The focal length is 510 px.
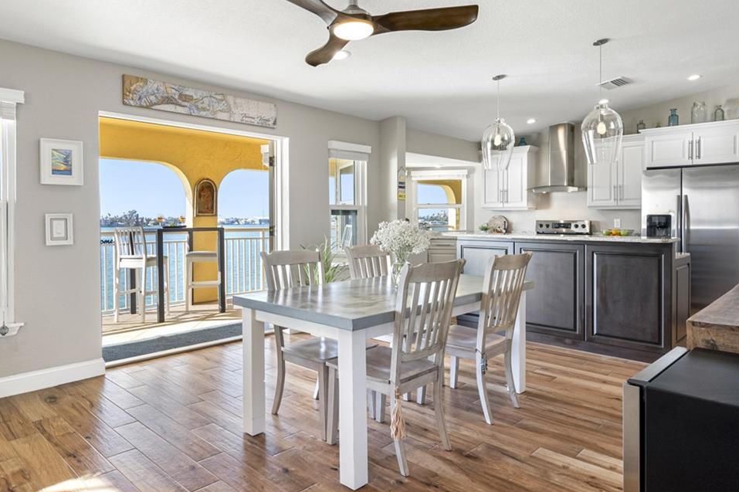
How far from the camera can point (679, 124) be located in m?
6.29

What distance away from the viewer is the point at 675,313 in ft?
14.5

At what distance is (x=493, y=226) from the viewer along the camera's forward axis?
690 centimetres

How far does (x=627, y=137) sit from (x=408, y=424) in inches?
201

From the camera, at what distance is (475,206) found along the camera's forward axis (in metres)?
7.97

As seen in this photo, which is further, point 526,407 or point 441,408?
point 526,407

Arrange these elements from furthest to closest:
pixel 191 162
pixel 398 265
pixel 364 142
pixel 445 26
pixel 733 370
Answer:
1. pixel 191 162
2. pixel 364 142
3. pixel 398 265
4. pixel 445 26
5. pixel 733 370

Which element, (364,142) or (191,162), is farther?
(191,162)

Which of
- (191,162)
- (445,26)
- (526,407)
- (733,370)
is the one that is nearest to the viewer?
(733,370)

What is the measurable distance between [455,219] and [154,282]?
454 centimetres

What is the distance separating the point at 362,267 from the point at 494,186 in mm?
4341

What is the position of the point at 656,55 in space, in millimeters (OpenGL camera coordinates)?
(2373, 1607, -4389)

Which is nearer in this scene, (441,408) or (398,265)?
(441,408)

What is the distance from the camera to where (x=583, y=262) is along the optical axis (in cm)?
467

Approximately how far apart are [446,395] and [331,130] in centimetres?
329

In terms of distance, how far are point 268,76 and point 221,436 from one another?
2910 millimetres

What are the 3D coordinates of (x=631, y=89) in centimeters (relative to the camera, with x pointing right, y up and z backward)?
(282, 172, -573)

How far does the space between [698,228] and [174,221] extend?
22.0 feet

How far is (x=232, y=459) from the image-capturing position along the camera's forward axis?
2.48 metres

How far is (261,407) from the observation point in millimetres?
2761

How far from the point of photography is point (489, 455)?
103 inches

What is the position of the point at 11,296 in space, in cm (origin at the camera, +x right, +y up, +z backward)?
(-245, -34, -326)

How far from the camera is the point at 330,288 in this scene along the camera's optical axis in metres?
3.15
